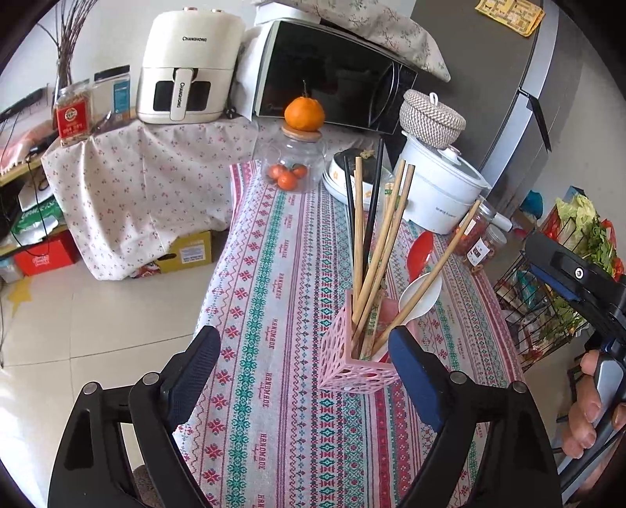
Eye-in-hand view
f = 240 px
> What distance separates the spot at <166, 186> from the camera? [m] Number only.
0.520
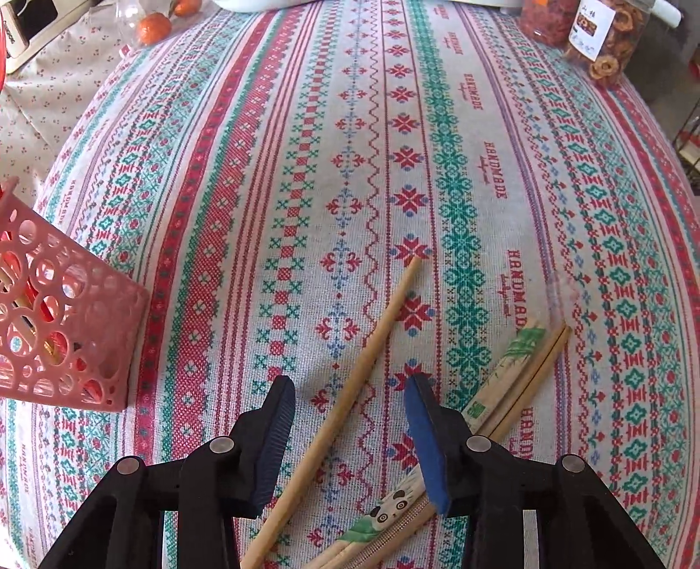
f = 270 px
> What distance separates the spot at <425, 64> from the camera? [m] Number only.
0.188
